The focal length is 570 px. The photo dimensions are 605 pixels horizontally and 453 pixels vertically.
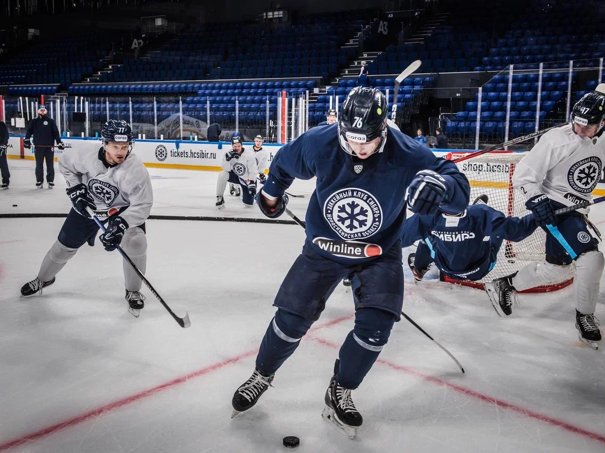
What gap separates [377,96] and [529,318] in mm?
2029

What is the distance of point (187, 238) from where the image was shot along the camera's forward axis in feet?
17.9

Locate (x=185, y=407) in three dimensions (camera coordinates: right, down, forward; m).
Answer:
(-0.45, 0.69, 2.18)

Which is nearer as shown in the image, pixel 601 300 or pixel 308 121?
pixel 601 300

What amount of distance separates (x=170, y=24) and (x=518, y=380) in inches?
885

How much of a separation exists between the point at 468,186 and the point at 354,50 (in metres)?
16.0

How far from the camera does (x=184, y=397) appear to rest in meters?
2.26

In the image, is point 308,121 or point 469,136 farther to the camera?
point 308,121

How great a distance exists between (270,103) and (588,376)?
1015 centimetres

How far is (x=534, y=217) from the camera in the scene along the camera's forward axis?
2914mm

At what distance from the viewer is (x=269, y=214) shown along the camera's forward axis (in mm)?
2300

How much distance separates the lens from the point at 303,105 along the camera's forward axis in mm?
11448

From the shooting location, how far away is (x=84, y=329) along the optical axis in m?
3.05

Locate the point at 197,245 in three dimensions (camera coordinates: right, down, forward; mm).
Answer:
(-947, 172, 5170)

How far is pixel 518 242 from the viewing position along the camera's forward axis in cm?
443

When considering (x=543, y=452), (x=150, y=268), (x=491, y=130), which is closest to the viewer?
(x=543, y=452)

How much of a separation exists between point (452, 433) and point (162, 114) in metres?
12.4

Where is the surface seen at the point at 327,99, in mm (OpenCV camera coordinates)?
(594, -2998, 13396)

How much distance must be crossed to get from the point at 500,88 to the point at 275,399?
29.1ft

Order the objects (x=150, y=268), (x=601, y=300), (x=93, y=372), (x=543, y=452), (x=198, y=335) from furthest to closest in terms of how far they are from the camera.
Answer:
(x=150, y=268) → (x=601, y=300) → (x=198, y=335) → (x=93, y=372) → (x=543, y=452)

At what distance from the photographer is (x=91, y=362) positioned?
261 centimetres

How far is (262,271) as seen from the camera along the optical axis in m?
4.30

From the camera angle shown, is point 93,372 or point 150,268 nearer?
point 93,372
